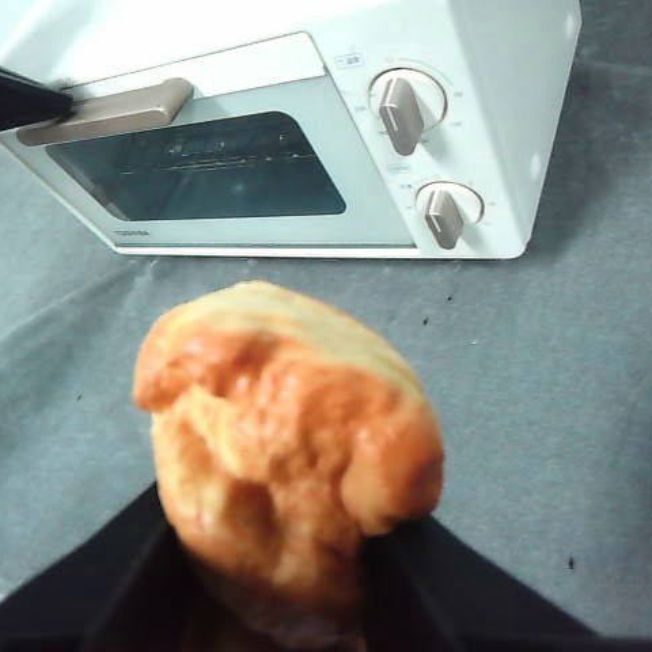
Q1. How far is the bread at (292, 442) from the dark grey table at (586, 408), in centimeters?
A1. 30.0 cm.

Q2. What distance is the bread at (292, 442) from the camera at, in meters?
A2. 0.079 m.

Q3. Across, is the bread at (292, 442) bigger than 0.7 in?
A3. Yes.

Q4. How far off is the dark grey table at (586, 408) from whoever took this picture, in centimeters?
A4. 32.8 cm.

